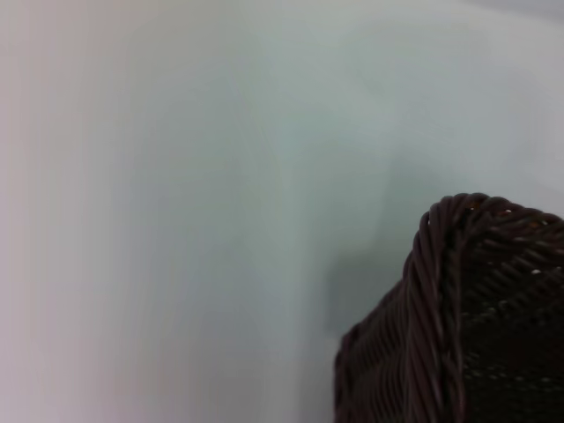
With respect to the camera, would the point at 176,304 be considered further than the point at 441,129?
No

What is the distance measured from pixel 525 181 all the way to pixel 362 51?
0.15 m

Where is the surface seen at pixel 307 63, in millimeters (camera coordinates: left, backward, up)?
(-21, -353, 99)

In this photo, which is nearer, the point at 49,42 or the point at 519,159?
the point at 49,42

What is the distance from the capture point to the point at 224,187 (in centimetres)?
29.4

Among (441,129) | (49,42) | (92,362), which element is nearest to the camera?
(92,362)

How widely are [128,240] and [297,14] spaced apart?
0.659ft

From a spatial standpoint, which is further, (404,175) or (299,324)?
(404,175)

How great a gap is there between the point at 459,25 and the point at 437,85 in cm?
7.2

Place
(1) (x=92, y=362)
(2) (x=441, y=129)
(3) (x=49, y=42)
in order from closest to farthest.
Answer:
(1) (x=92, y=362) → (3) (x=49, y=42) → (2) (x=441, y=129)

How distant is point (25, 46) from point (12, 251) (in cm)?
11.6

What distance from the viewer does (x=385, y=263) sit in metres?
0.31

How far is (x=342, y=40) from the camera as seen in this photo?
0.37m

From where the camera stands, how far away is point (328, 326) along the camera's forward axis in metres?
0.28

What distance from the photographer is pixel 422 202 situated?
33.9 cm

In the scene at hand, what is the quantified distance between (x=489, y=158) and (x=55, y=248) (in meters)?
0.28

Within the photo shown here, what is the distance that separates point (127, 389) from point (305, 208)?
13.5 cm

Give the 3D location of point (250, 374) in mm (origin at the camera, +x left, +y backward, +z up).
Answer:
(12, -258, -77)

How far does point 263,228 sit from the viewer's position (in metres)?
0.29

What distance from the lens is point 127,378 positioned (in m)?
0.24

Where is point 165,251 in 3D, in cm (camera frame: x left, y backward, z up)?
(5.5, -26.8, -1.9)

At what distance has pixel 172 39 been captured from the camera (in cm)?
32.3

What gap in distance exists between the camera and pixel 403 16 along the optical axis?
40.4 centimetres
